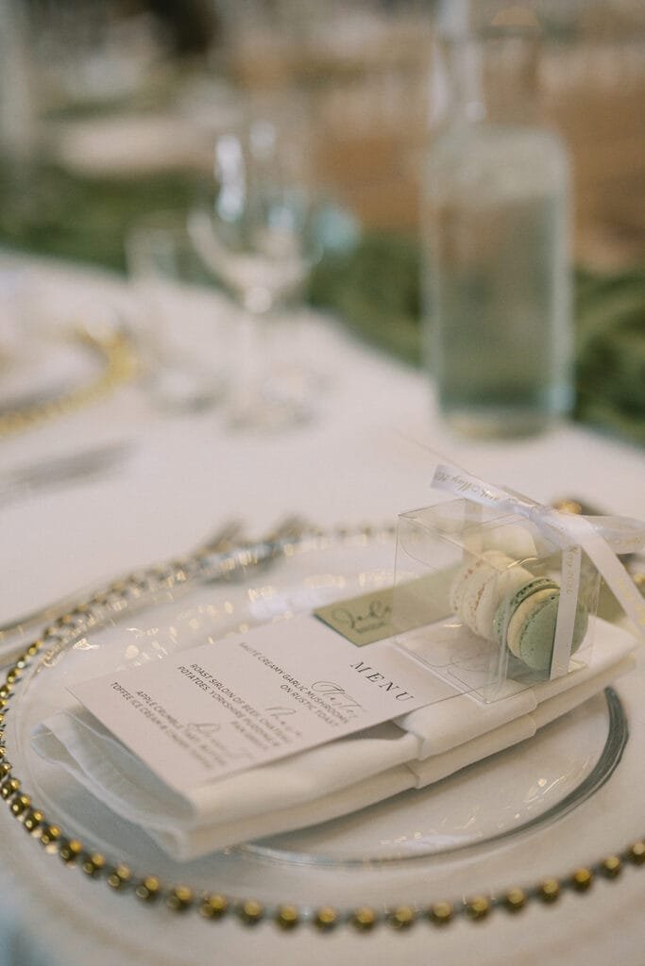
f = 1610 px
| width of the stemmed glass at [261, 265] in scene (metres) | 0.074 |
| width of the water bottle at [498, 243] in scene (metres) | 0.090 |
| max dimension of the stemmed glass at [261, 265] (metres) | 0.218 |
| point-to-point distance the white paper card at [252, 699]–the folded napkin at [322, 764] (metres) | 0.048 |
